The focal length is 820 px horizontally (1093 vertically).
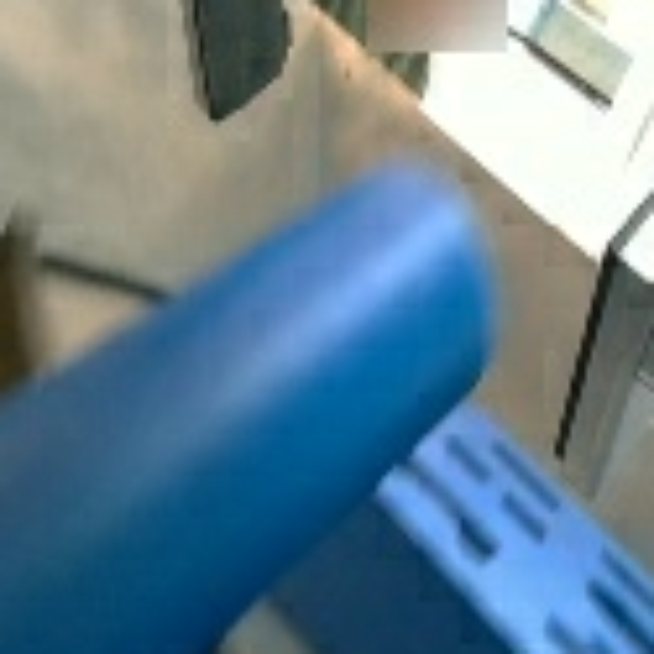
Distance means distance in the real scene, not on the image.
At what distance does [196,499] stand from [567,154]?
192.6cm

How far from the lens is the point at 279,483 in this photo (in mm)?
121

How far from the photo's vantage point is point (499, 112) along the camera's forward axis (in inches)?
79.51

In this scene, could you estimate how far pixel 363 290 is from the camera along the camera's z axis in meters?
0.136

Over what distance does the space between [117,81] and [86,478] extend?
1.179 feet

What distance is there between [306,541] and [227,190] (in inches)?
15.67

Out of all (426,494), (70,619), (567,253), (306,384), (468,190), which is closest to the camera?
(70,619)

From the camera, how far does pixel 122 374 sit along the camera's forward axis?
11.7 centimetres

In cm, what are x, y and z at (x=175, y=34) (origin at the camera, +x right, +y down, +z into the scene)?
(-8.9, -12.9, 49.2)

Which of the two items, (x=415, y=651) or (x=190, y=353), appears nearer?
(x=190, y=353)

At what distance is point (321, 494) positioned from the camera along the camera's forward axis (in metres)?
0.128

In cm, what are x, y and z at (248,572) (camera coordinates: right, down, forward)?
(-1.2, 2.7, 12.0)

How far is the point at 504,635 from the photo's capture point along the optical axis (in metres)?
0.250

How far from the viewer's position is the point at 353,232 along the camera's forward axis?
14.3cm

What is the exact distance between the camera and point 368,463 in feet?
0.445

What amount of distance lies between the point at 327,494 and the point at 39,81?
1.021ft

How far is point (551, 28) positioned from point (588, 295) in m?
1.570

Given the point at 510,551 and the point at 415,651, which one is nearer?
the point at 415,651

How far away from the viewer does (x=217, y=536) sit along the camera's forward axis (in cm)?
11.4

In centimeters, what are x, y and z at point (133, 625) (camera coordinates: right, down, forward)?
(-2.5, 2.9, 10.6)

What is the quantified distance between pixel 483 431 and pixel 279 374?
33.4 centimetres

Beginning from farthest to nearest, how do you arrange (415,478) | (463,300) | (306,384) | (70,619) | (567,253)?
1. (567,253)
2. (415,478)
3. (463,300)
4. (306,384)
5. (70,619)

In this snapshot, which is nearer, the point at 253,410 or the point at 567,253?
the point at 253,410
